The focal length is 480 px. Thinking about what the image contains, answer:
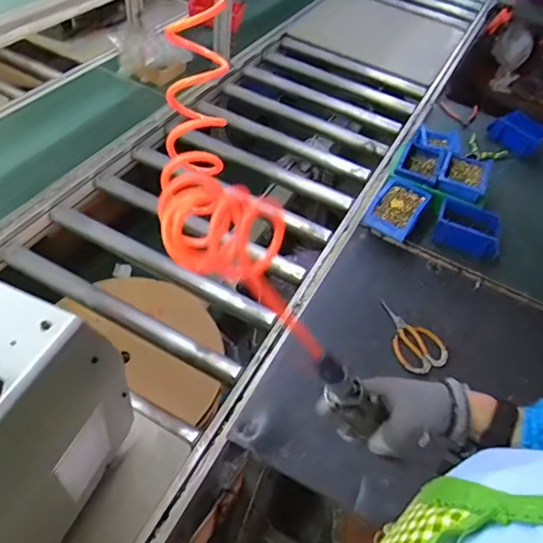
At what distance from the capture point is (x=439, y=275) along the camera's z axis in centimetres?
109.3

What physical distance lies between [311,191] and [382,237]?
0.242m

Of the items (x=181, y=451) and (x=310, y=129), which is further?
(x=310, y=129)

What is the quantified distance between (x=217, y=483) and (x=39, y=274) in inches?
26.02

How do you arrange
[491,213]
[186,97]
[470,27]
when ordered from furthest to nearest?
[470,27] > [186,97] > [491,213]

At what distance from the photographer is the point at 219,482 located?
1.200 meters

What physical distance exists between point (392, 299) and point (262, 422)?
394 millimetres

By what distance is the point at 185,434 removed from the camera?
82.4 cm

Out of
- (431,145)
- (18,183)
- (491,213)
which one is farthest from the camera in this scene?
(431,145)

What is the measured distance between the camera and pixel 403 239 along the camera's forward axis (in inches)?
44.11

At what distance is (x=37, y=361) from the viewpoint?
1.500ft

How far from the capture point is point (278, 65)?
177.5cm

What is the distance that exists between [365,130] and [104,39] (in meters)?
0.922

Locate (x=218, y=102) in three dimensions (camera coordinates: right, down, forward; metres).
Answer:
(-0.162, -0.519, 1.471)

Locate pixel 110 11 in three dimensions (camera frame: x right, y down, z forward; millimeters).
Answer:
(-539, -871, 1602)

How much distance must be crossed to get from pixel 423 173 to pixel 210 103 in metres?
0.675

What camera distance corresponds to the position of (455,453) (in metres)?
0.508

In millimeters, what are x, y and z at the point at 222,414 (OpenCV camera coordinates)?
(-83, 244, 819)

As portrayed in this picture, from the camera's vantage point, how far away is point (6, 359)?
449mm

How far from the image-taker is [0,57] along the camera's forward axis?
1.467m

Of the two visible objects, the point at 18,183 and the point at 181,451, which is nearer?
the point at 181,451

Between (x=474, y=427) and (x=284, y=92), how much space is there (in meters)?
1.448

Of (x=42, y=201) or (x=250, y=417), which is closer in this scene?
(x=250, y=417)
